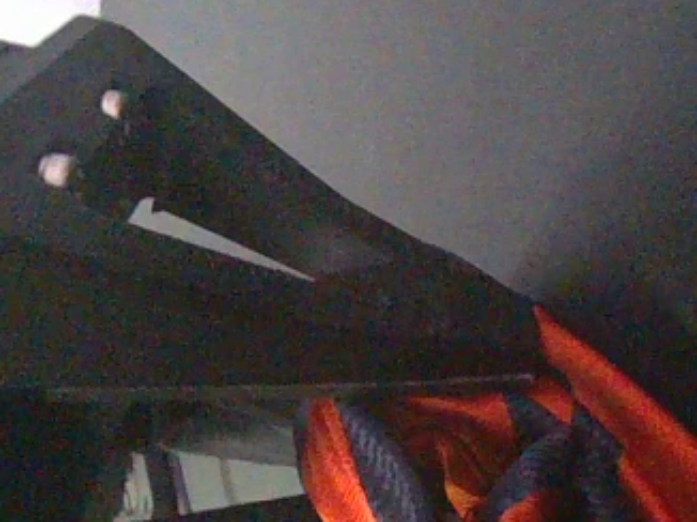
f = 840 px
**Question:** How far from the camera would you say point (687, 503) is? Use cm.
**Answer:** 9 cm

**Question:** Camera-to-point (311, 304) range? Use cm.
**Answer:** 10 cm

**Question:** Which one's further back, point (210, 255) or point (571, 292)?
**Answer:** point (571, 292)

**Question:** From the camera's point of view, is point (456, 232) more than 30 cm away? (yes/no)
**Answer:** no

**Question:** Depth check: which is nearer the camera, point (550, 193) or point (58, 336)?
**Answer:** point (58, 336)

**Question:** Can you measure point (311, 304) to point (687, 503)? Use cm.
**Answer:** 5 cm

